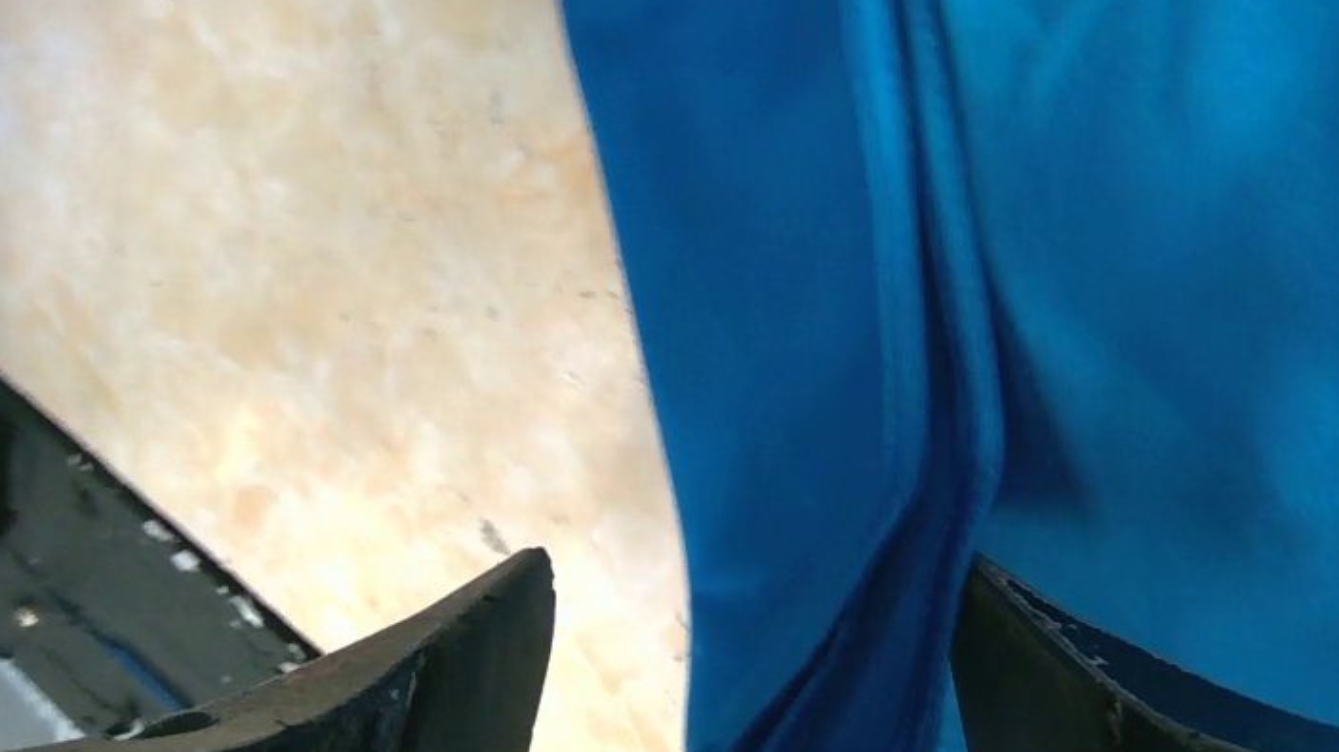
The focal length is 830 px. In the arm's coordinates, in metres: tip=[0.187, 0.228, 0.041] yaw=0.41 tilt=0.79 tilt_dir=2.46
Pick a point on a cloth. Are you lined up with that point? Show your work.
Cloth: pixel (1103, 254)
Where the gripper would land, going straight down: (790, 534)
Gap right in the image ≈ 0.054 m
Gap up in the image ≈ 0.055 m
Image right, in the arm's axes = (cos(yaw), sin(yaw)) = (cos(0.41), sin(0.41)) = (0.917, 0.399)
Image up, in the arm's axes = (-sin(yaw), cos(yaw)) = (-0.399, 0.917)
Move = gap right × image right + gap up × image up = 0.054 × (0.917, 0.399) + 0.055 × (-0.399, 0.917) = (0.028, 0.072) m
Target = tip + move = (0.187, 0.228) + (0.028, 0.072) = (0.215, 0.300) m
Length of the move = √(0.028² + 0.072²) = 0.077 m
Lined up (within 0.02 m)? 0.077 ≥ 0.02, so no
